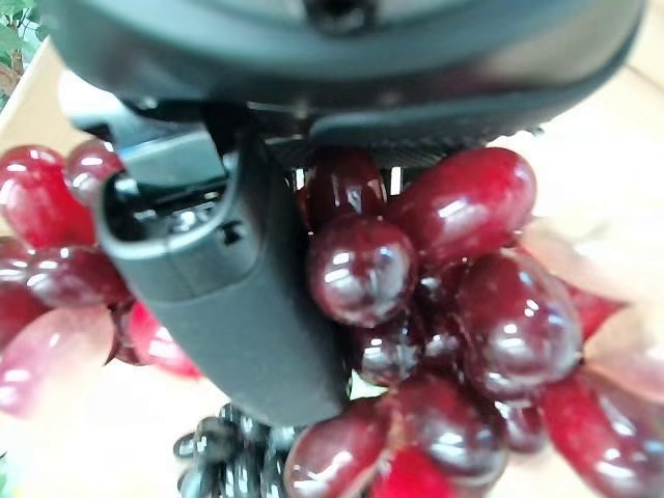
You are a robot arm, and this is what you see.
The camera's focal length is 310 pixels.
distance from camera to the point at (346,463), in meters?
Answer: 0.080 meters.
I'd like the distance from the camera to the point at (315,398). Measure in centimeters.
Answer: 7.5 centimeters.
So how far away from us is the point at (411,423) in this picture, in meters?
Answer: 0.078 meters.
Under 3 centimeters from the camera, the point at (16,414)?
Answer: No.
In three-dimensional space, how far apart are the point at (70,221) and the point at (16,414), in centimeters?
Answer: 5.1 centimeters.
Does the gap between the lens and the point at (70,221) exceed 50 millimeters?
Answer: Yes.
